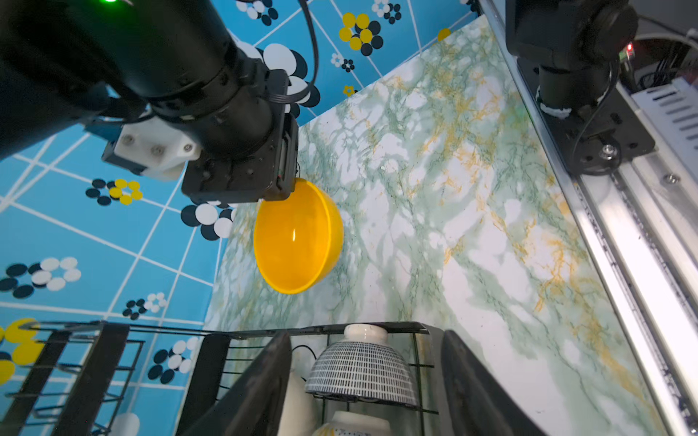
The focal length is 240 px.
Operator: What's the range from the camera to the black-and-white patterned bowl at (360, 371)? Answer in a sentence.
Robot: The range from the camera to the black-and-white patterned bowl at (360, 371) is 8.2 inches.
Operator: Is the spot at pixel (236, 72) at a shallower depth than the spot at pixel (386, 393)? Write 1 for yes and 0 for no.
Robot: 1
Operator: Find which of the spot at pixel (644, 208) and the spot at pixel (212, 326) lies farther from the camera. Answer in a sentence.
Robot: Between the spot at pixel (644, 208) and the spot at pixel (212, 326), the greater distance from the camera belongs to the spot at pixel (212, 326).
